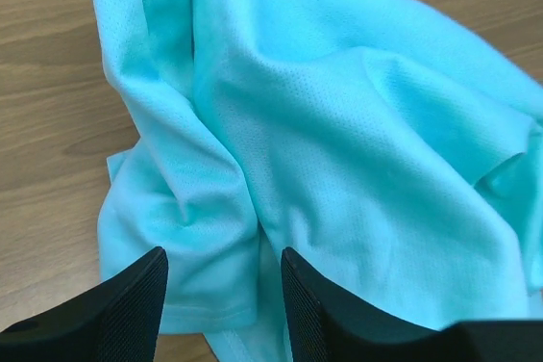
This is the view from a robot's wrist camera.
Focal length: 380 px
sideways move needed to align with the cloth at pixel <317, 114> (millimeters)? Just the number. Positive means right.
37
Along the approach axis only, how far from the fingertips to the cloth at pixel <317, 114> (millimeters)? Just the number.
40
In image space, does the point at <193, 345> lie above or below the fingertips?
below
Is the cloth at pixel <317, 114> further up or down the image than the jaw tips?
up
